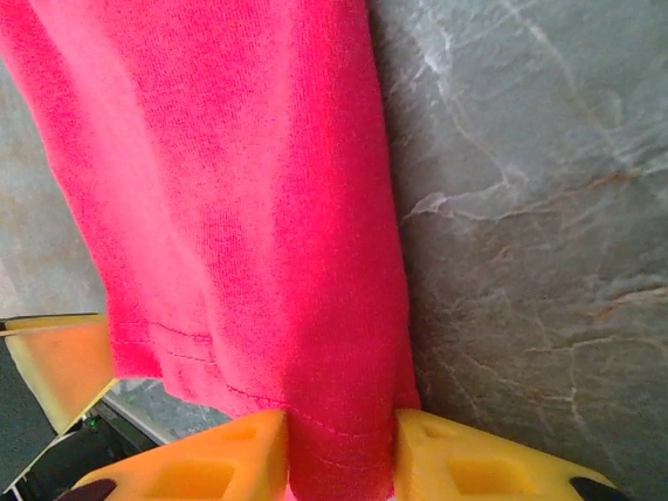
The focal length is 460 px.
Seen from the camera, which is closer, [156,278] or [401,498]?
[401,498]

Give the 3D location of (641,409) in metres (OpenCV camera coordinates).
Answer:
(0.042, 0.021, 0.060)

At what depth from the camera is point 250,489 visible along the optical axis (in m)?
0.062

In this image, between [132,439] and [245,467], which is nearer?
[245,467]

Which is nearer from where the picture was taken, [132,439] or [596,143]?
[596,143]

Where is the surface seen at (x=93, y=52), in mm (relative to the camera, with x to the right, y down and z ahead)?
(-52, -43, 99)

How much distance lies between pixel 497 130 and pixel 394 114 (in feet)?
0.056

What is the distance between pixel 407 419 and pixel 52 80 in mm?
128

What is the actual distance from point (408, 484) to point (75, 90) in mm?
128

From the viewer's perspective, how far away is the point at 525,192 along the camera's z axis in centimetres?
6.1

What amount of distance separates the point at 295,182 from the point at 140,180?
6.5cm

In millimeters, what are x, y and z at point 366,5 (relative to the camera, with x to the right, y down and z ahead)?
(5, -36, 68)

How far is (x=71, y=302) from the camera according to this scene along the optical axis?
1.084 ft

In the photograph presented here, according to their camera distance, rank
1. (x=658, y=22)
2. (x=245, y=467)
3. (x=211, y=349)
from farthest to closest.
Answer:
(x=211, y=349) → (x=245, y=467) → (x=658, y=22)

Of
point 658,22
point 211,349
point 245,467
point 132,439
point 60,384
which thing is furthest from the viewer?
point 132,439

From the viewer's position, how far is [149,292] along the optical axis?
0.145 m

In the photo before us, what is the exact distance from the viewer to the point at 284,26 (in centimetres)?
6.7

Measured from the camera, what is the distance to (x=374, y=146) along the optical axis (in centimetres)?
7.1

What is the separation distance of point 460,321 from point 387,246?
0.059 feet

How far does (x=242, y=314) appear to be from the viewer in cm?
9.4

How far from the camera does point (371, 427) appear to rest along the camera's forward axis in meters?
0.084

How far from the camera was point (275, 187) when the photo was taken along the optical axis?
0.077 m

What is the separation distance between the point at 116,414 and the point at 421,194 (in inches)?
14.89
